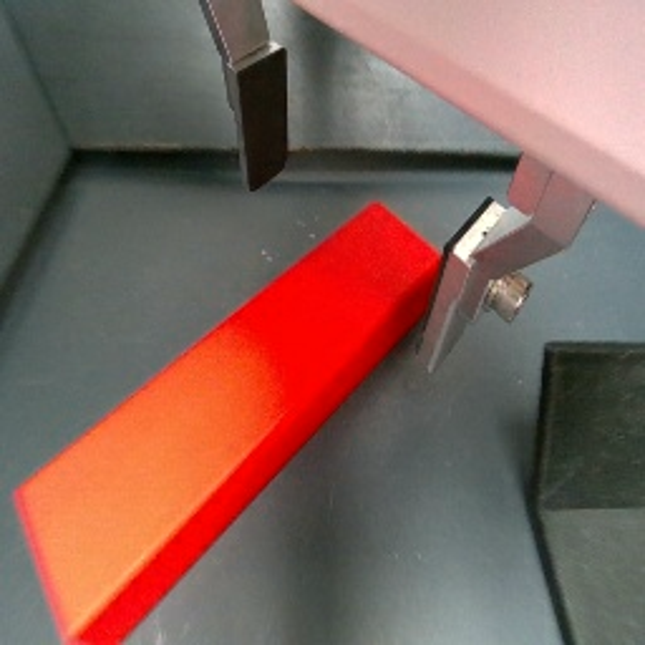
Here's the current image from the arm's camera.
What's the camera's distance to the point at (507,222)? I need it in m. Approximately 0.106 m
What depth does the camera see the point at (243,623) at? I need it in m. Approximately 0.115 m
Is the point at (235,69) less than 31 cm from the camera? Yep
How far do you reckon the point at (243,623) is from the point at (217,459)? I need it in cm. Approximately 3.7 cm
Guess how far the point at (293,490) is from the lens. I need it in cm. Approximately 13.5 cm
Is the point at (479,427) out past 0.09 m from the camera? Yep
